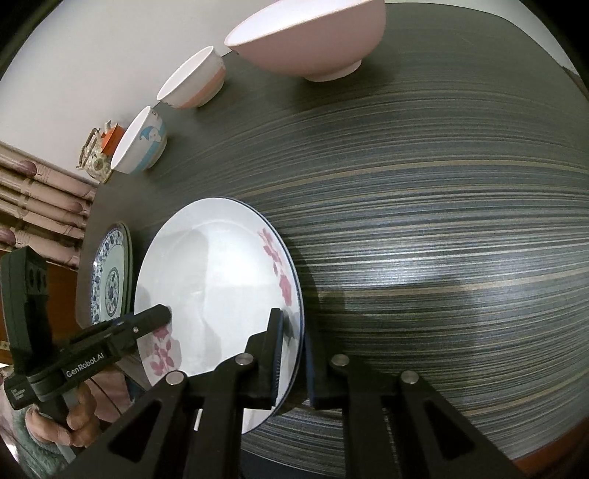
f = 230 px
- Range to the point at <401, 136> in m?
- The point at <401, 136> lies at roughly 0.123 m from the camera.
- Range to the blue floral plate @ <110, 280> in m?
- The blue floral plate @ <110, 280> lies at roughly 0.254 m from the camera.
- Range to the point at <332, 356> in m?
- The point at <332, 356> lies at roughly 0.079 m from the camera.
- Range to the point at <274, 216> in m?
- The point at <274, 216> lies at roughly 0.152 m from the camera.
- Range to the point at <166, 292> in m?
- The point at <166, 292> lies at roughly 0.177 m from the camera.
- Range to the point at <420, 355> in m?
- The point at <420, 355> lies at roughly 0.095 m from the camera.
